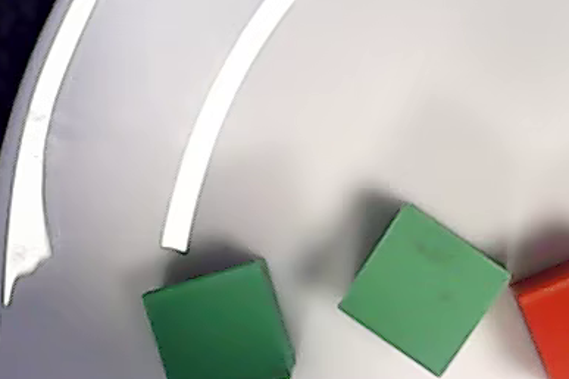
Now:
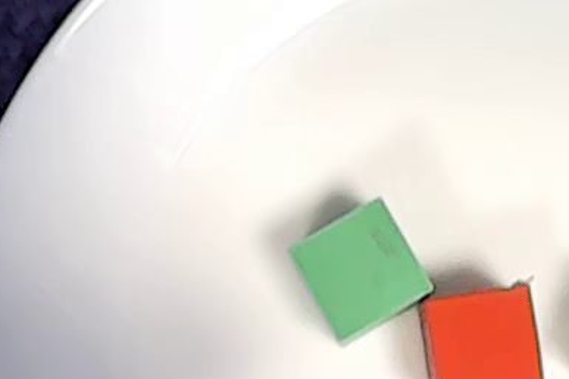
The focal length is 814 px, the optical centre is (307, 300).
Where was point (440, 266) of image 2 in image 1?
[520, 233]
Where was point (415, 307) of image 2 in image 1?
[506, 286]
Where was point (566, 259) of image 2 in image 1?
out of view
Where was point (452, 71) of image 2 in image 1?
out of view
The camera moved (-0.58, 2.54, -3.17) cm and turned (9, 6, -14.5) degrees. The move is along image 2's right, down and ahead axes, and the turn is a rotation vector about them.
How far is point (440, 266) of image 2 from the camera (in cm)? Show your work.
In image 1: (520, 233)
Lens distortion: too large to triangulate
Estimated depth ≈ 17.6 cm
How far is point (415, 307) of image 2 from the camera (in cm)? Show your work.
In image 1: (506, 286)
Lens distortion: small
With the camera's turn undone = (506, 286) rotated by (-9, -6, 14.5) degrees = (402, 452)
Parallax in y = 452 - 307 = 145 px
Pixels from centre = 452 - 300 = 152 px
Depth = (focal length · move down - pixels from centre · move ahead) / parallax = (814 · 2.54 - 152 · (-3.17)) / 145 = (2067.56 - (-481.84)) / 145 = 2549.4 / 145 = 17.6 cm
